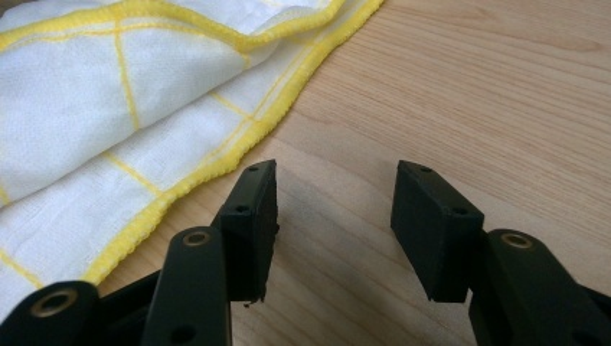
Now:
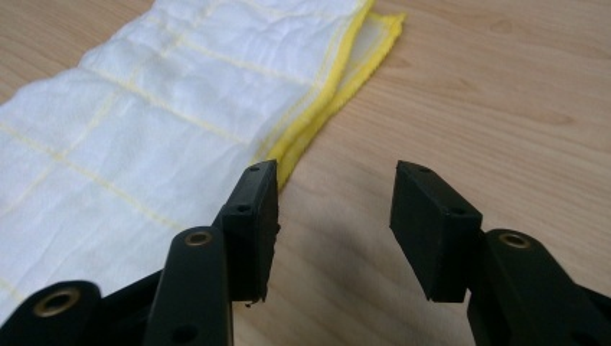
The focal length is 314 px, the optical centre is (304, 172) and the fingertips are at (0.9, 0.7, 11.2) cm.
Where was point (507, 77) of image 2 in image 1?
[530, 4]
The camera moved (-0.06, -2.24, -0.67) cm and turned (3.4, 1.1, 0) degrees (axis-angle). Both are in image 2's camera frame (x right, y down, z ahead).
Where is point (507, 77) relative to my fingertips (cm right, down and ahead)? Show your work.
Match in image 1: (530, 4)
Lens distortion: small
With the camera's turn undone = (530, 4) rotated by (-3.4, -1.1, 0) degrees = (515, 29)
Parallax in y = 29 - 77 = -48 px
Pixels from centre = 29 - 172 = -143 px
Depth = (focal length * move down - pixels from centre * move ahead) / parallax = (314 * (-2.24) - (-143) * (-0.67)) / (-48) = (-703.36 - 95.81) / (-48) = -799.17 / (-48) = 16.6 cm
Right of the camera = (x - centre x) * depth / focal length = (507 - 304) * 16.6 / 314 = 10.7 cm
Down from the camera = (y - centre y) * depth / focal length = (77 - 172) * 16.6 / 314 = -5.0 cm
From the fingertips = (right, down, depth) - fingertips = (10.7, -5.0, 16.6) - (0.9, 0.7, 11.2) = (9.8, -5.7, 5.4) cm
Between the fingers? no
